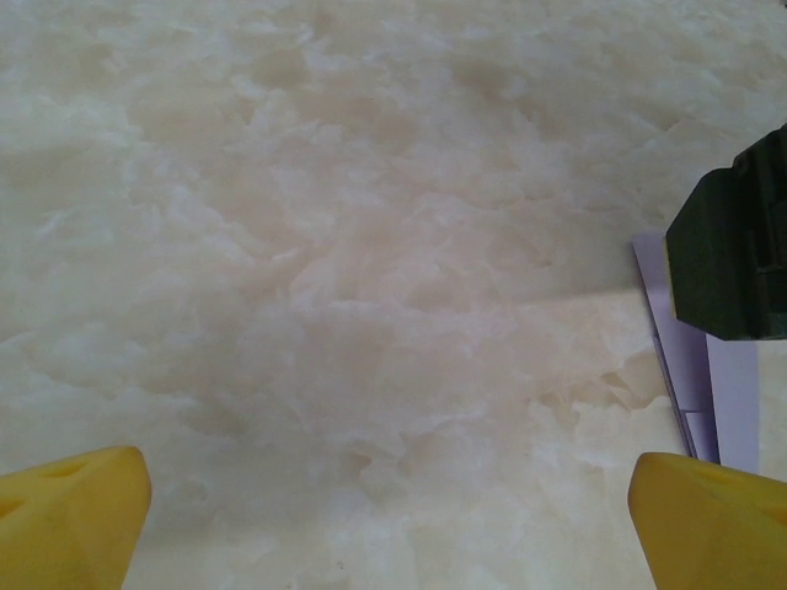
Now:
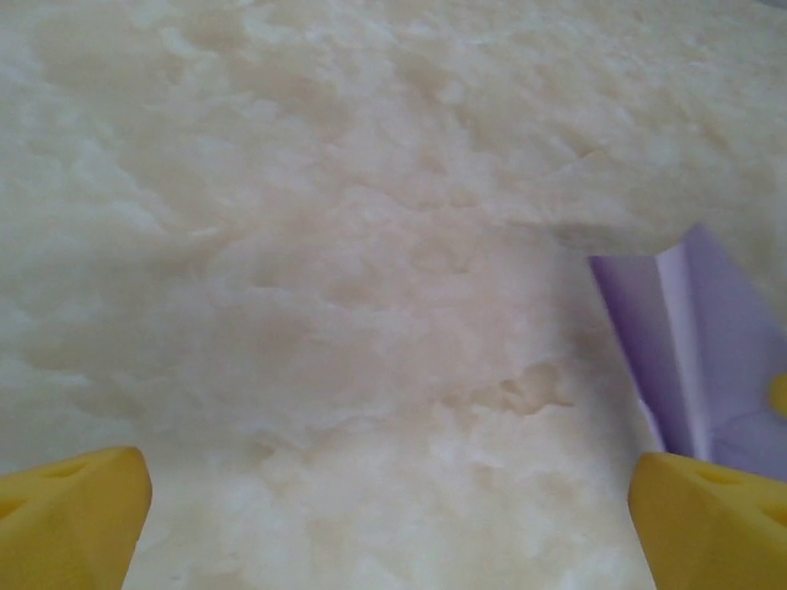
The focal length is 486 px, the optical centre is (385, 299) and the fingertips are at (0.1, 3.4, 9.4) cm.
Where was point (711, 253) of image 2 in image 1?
out of view
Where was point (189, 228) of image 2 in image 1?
[272, 252]
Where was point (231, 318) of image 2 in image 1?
[318, 334]
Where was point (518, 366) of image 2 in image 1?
[619, 357]
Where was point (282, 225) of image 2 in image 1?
[358, 240]
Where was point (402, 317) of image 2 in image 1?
[487, 317]
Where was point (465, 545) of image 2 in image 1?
[581, 551]
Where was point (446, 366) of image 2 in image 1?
[539, 364]
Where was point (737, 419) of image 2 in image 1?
out of view
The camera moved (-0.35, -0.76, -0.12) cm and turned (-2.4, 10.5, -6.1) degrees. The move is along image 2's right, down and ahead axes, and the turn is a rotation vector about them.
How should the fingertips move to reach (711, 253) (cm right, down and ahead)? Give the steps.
Match in image 1: out of view, so can't triangulate
Depth by eye: about 25.4 cm
Right of the camera: about 17.3 cm
Down from the camera: about -2.4 cm
Offset = (right, down, depth) - fingertips = (17.3, -2.4, 25.4) - (0.1, 3.4, 9.4) = (17.2, -5.8, 16.0) cm
Between the fingers? no
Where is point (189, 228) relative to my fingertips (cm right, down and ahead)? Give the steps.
Match in image 1: (272, 252)
Lens distortion: small, but the parallax is too slight for a reliable depth
Depth by eye: about 23.4 cm
Right of the camera = (x - centre x) * depth / focal length = (189 - 385) * 23.4 / 486 = -9.4 cm
Down from the camera = (y - centre y) * depth / focal length = (228 - 299) * 23.4 / 486 = -3.4 cm
Offset = (right, down, depth) - fingertips = (-9.4, -3.4, 23.4) - (0.1, 3.4, 9.4) = (-9.5, -6.8, 14.0) cm
Between the fingers? no
